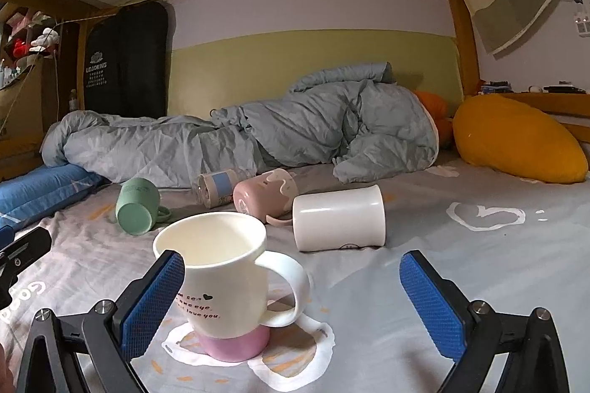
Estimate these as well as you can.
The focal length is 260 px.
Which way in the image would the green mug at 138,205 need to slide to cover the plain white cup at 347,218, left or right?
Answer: Right
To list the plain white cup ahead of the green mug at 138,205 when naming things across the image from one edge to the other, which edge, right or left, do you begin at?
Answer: Right
